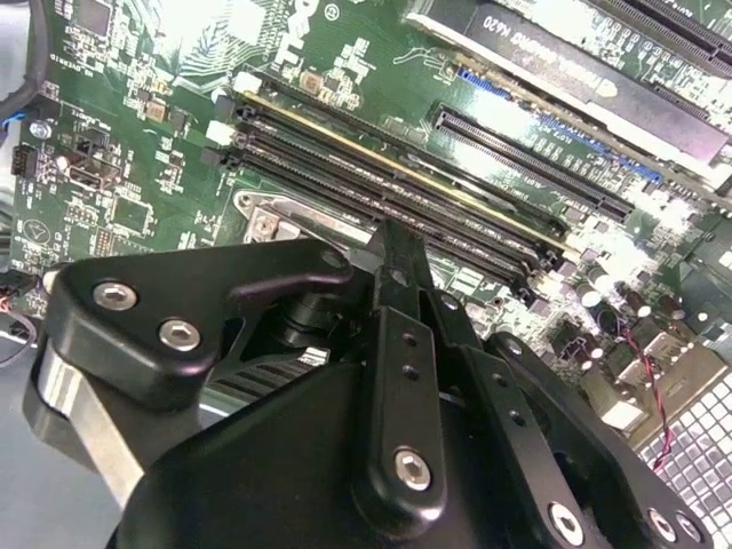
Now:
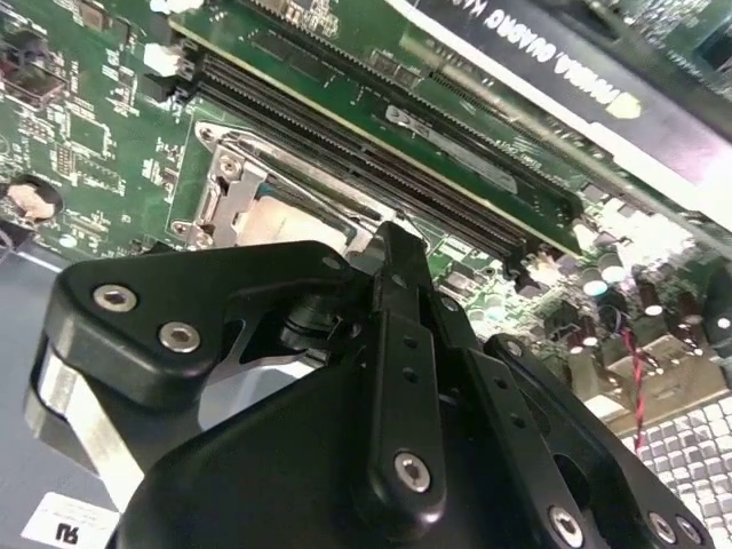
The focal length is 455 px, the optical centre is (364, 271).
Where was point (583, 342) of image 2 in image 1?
[591, 355]
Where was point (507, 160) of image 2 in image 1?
[501, 194]
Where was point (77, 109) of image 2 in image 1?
[125, 192]
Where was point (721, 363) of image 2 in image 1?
[712, 346]
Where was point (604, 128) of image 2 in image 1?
[596, 106]
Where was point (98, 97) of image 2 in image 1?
[148, 180]
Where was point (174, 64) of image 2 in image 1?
[230, 136]
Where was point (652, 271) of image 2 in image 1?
[633, 280]
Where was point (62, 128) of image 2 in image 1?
[107, 212]
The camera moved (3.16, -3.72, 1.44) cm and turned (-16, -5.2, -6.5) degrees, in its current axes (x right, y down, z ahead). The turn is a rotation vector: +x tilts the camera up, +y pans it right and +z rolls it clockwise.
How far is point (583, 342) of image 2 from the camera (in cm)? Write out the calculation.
Same point in image 1: (591, 355)
Lens distortion: small
Without the rotation = (591, 355) rotated by (16, 5.2, 6.5) degrees = (636, 256)
Disparity in y = 256 - 342 = -86 px
Pixels from centre = 256 - 271 = -15 px
Depth = (focal length · move down - pixels from centre · move ahead) / disparity = (455 · (-3.72) - (-15) · 1.44) / (-86) = (-1692.6 - (-21.6)) / (-86) = -1671 / (-86) = 19.4 cm
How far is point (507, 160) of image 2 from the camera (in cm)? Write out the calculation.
Same point in image 1: (501, 194)
Lens distortion: small
Without the rotation = (501, 194) rotated by (16, 5.2, 6.5) degrees = (579, 69)
Disparity in y = 69 - 160 = -91 px
Pixels from centre = 69 - 271 = -202 px
Depth = (focal length · move down - pixels from centre · move ahead) / disparity = (455 · (-3.72) - (-202) · 1.44) / (-91) = (-1692.6 - (-290.88)) / (-91) = -1401.72 / (-91) = 15.4 cm
